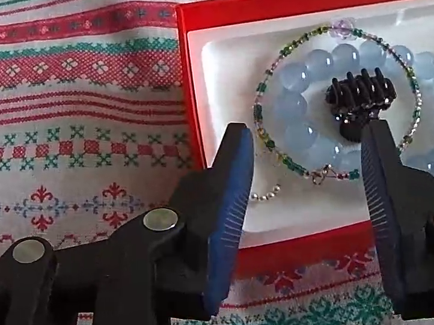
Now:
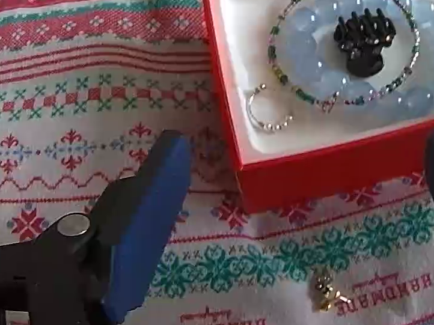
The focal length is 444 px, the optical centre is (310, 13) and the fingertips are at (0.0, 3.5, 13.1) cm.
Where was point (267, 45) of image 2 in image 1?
[252, 104]
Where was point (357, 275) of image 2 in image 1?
out of view
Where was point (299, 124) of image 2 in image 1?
[286, 195]
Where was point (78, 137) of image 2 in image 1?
[49, 195]
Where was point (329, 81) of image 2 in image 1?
[320, 149]
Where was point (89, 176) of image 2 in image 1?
[60, 239]
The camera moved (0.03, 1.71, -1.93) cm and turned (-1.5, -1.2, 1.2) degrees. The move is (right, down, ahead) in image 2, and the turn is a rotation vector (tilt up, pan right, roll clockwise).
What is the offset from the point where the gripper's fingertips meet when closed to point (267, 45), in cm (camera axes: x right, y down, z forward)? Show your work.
In image 1: (252, 104)
Lens distortion: small
Corrected for the turn = (252, 104) rotated by (1.5, 1.2, -1.2) degrees = (263, 93)
Shift in y = 93 − 45 = 48 px
Pixels from centre = 93 − 13 = 80 px
Depth = (focal length × move down − pixels from centre × move ahead) ÷ shift = (444 × 1.71 − 80 × (-1.93)) ÷ 48 = (759.24 − (-154.4)) ÷ 48 = 913.64 ÷ 48 = 19.0 cm
Right of the camera = (x − centre x) × depth ÷ focal length = (267 − 310) × 19.0 ÷ 444 = -1.8 cm
Down from the camera = (y − centre y) × depth ÷ focal length = (45 − 13) × 19.0 ÷ 444 = 1.4 cm
Offset = (right, down, depth) − fingertips = (-1.8, 1.4, 19.0) − (0.0, 3.5, 13.1) = (-1.8, -2.1, 5.9) cm
Between the fingers? no
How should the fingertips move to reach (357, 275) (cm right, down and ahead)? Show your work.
In image 1: out of view, so can't triangulate
Estimated depth ≈ 15.8 cm
Right of the camera ≈ 1.9 cm
Down from the camera ≈ 10.7 cm
Offset = (right, down, depth) − fingertips = (1.9, 10.7, 15.8) − (0.0, 3.5, 13.1) = (1.9, 7.2, 2.7) cm
Between the fingers? no
